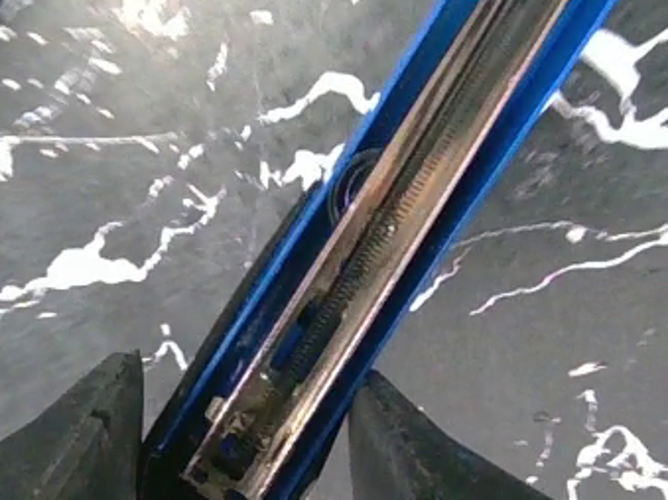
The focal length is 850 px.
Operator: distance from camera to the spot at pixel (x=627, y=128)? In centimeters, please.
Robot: about 19.2 cm
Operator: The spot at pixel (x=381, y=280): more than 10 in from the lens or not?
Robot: no
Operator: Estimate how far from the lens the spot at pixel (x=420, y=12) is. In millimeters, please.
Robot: about 189 mm
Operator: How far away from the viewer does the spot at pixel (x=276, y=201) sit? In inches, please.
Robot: about 8.4 in
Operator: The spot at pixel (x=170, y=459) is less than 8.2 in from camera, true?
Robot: yes
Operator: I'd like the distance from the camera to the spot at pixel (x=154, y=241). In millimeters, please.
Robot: about 225 mm
